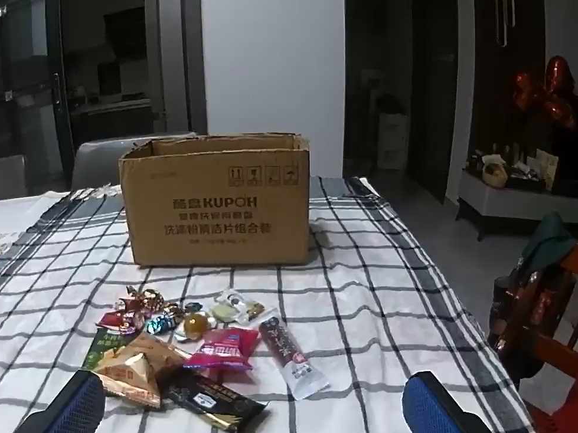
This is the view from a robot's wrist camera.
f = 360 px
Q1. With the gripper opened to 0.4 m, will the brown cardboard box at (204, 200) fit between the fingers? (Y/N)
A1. Y

